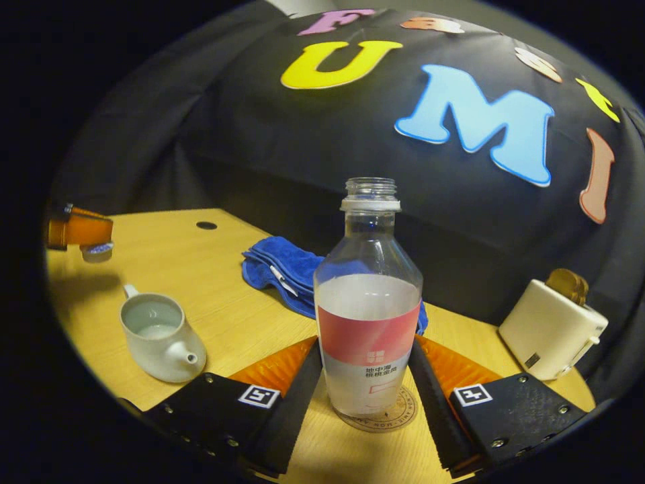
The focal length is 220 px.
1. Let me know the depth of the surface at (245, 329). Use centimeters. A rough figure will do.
23 cm
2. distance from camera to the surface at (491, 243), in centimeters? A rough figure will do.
34 cm
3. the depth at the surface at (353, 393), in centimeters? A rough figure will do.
10 cm
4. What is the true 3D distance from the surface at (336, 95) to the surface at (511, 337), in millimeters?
737 mm
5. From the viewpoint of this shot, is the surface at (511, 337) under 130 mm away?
nope
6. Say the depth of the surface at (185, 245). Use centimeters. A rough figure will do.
40 cm
